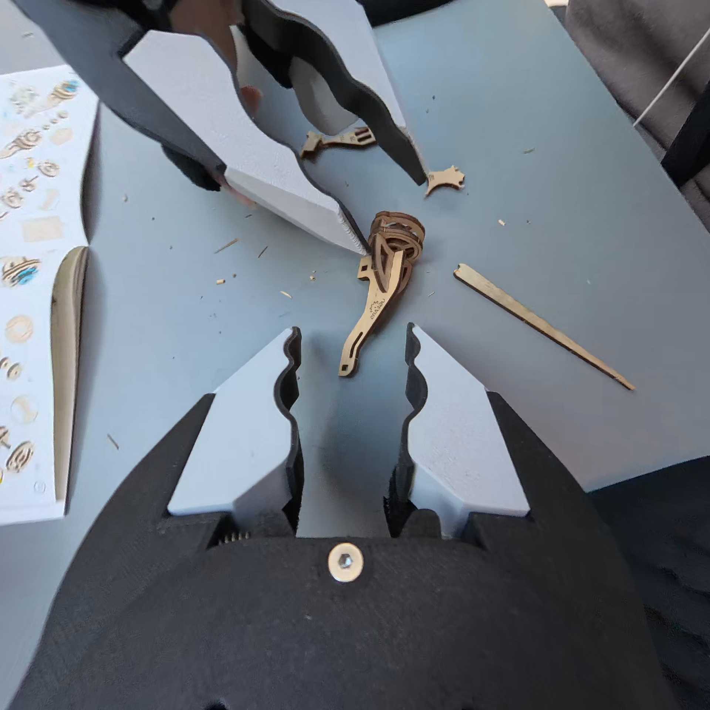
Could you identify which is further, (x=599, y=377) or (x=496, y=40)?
(x=496, y=40)

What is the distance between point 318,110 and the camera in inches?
6.00

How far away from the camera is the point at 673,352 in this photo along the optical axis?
6.00 inches

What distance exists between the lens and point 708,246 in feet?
0.535

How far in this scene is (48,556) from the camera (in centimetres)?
14.6

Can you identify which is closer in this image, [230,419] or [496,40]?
[230,419]

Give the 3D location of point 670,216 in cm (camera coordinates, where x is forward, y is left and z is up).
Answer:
(16.8, -17.8, 7.8)

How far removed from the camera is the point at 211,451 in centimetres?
7.4

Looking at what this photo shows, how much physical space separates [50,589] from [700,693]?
27.3cm

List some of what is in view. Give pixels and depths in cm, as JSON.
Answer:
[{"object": "open instruction booklet", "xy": [30, 269], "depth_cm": 16.4}, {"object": "wooden assembly", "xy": [388, 269], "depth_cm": 15.1}, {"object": "grey table", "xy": [173, 326], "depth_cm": 16.9}, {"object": "long tapered wooden stick", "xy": [538, 323], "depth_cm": 15.6}]

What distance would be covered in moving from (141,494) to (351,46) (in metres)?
0.161

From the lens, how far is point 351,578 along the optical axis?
2.04 inches

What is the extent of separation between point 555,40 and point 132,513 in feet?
1.085

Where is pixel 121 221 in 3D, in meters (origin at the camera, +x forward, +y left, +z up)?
(0.186, 0.146, 0.083)

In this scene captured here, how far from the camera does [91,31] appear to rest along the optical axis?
0.303ft

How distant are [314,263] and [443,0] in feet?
0.702

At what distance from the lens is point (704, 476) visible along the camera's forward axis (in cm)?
13.0

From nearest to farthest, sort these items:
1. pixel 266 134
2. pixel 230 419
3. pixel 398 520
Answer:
pixel 230 419, pixel 266 134, pixel 398 520
